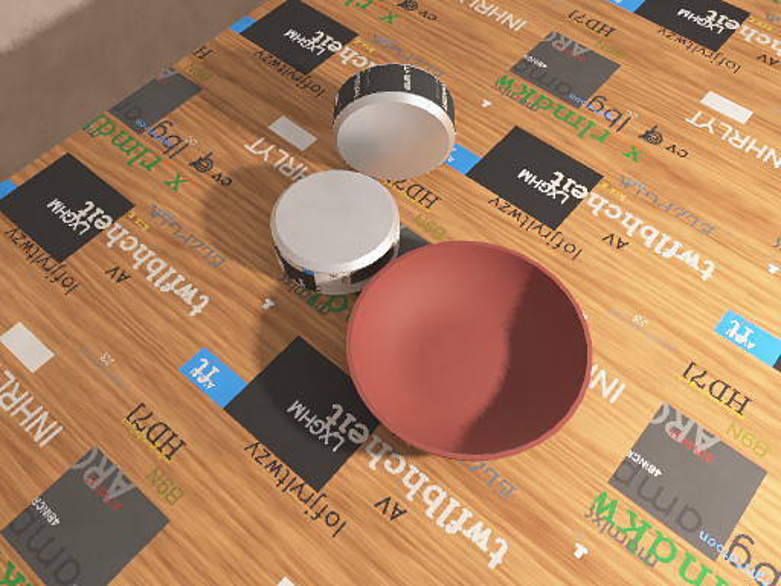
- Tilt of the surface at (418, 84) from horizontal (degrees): 23 degrees
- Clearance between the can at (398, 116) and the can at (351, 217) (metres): 0.014 m
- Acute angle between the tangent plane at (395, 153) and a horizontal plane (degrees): 90 degrees
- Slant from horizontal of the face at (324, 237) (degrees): 0 degrees
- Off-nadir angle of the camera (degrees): 31 degrees
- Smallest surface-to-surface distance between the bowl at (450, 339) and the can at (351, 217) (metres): 0.012 m
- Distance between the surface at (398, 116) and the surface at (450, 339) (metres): 0.149 m
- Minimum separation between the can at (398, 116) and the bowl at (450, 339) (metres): 0.078 m
